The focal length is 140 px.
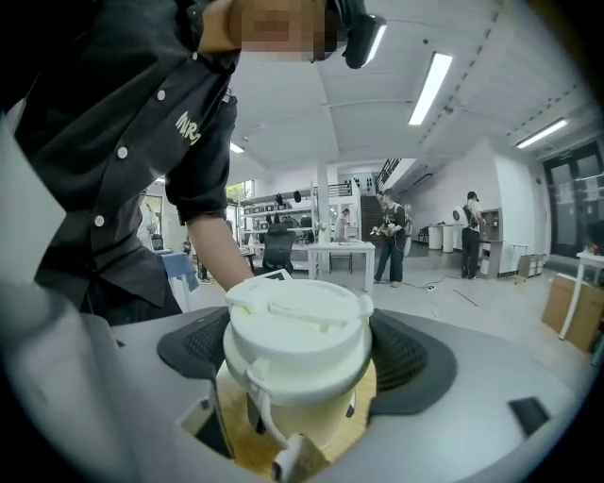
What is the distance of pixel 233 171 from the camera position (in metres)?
3.63

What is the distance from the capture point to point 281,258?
6.797 feet

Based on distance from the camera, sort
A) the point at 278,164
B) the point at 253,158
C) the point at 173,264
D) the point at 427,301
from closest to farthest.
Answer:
the point at 173,264 → the point at 427,301 → the point at 253,158 → the point at 278,164

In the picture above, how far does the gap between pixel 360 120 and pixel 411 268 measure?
328.4cm

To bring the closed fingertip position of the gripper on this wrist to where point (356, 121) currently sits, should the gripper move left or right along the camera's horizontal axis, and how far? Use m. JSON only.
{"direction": "right", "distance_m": 1.016}

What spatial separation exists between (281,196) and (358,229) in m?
3.19

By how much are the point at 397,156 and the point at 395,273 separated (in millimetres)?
2646

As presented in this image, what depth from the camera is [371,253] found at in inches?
60.48

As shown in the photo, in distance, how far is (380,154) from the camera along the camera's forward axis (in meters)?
2.79

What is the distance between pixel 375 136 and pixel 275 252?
10.129 feet

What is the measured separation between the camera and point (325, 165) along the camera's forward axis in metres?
3.23

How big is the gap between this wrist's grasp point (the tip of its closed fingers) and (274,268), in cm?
209.2

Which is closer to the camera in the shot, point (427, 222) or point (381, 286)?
point (381, 286)

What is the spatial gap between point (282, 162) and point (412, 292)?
4125mm

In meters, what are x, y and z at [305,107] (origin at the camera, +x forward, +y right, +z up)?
(1.770, 0.081, 2.091)

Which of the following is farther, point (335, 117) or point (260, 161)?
point (260, 161)

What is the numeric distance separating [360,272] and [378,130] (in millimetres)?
3049

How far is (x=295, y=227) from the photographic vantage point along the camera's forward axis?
320.4cm

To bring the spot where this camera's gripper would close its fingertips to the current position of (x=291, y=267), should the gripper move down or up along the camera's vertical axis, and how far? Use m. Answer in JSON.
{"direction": "down", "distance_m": 0.355}

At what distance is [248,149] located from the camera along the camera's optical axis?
2910 millimetres

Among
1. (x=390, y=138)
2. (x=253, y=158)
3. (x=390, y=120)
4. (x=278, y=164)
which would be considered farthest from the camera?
(x=278, y=164)

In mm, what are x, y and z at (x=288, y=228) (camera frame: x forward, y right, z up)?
(3154, -265, 239)

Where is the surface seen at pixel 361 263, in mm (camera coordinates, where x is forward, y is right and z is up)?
(3602, 1645, -646)

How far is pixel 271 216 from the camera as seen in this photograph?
3.34m

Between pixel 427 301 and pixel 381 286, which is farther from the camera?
pixel 381 286

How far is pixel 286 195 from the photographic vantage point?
323.4 centimetres

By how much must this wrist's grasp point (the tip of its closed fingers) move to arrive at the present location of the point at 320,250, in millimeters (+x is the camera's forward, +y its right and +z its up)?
(1644, 257, -83)
